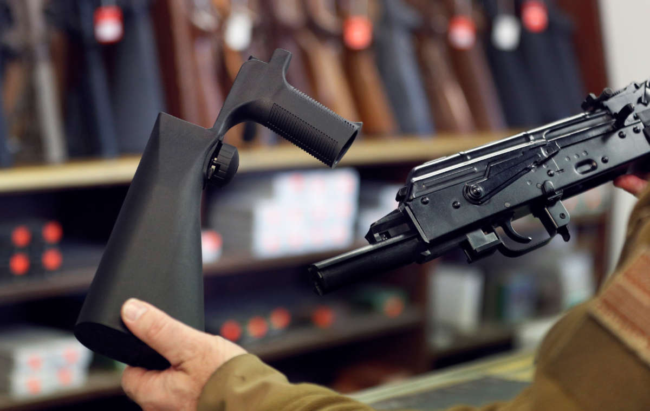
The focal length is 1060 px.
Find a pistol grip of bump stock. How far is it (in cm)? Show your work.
Position in the image: (285, 110)
Edge pixels: (234, 80), (349, 146)
Span in pixels = √((349 − 234)² + (146 − 80)²) = 133 px
Actual span ≈ 11.8 cm
Distance from the camera = focal length × actual span / span in pixels = 1060 × 11.8 / 133 = 94.0 cm
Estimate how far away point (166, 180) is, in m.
0.885
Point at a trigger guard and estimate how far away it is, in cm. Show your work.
Position in the image: (519, 251)
Edge pixels: (496, 248), (552, 239)
Span in pixels = √((552 − 496)² + (248 − 239)²) = 57 px
Actual span ≈ 5.3 cm
Distance from the camera = focal length × actual span / span in pixels = 1060 × 5.3 / 57 = 98.6 cm
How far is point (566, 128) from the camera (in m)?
1.033
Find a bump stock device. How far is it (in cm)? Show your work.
Position in the image: (175, 200)
Edge pixels: (84, 343), (290, 54)
Span in pixels = √((290 − 84)² + (343 − 54)²) = 355 px
Actual span ≈ 29.7 cm
Distance from the camera = focal length × actual span / span in pixels = 1060 × 29.7 / 355 = 88.7 cm
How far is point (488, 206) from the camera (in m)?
0.988
